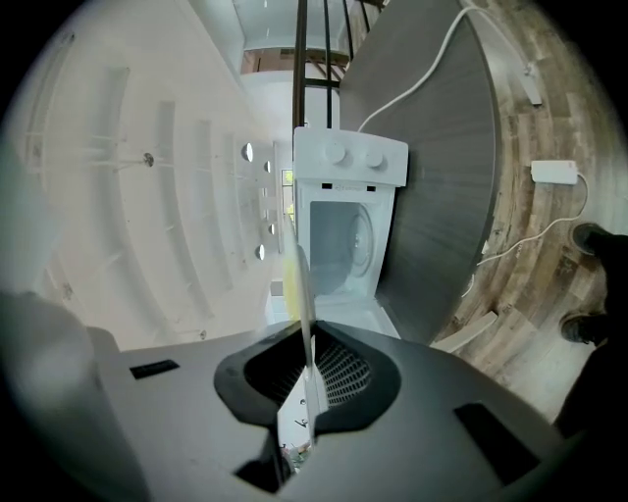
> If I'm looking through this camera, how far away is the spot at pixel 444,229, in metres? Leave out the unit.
0.215
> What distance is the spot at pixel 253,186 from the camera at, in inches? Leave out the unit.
245.5
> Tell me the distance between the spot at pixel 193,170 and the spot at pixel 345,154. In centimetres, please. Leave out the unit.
465.0
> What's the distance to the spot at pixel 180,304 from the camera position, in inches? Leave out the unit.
103.3
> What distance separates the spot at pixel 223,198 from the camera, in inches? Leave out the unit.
179.4
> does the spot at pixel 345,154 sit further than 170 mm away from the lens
Yes.
